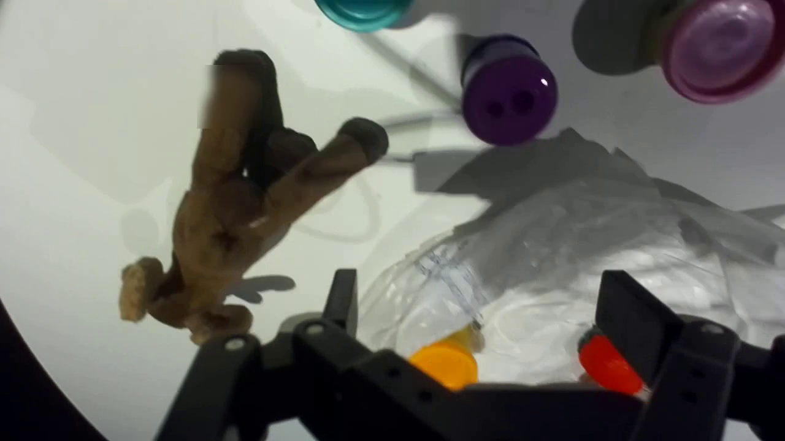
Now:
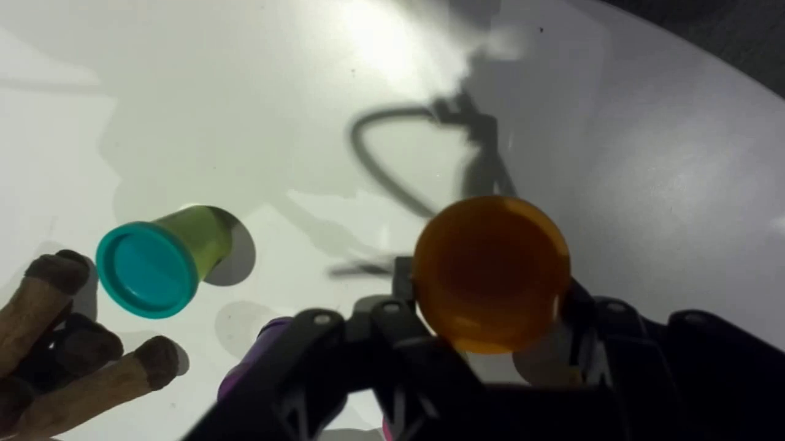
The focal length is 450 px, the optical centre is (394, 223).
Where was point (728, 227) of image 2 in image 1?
out of view
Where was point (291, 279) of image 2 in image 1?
out of view
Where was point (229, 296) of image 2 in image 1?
[422, 34]
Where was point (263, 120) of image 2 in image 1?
out of view
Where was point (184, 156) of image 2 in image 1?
out of view
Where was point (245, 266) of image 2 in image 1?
out of view
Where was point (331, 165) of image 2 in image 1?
out of view
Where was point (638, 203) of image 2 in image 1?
out of view
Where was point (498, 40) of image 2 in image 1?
out of view
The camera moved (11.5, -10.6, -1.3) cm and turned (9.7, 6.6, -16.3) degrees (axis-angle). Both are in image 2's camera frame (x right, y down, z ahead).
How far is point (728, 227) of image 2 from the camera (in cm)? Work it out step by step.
In image 1: out of view, so can't triangulate
Depth by eye ≈ 22.6 cm
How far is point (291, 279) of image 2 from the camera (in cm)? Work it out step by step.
In image 1: out of view, so can't triangulate
Depth by eye ≈ 27.6 cm
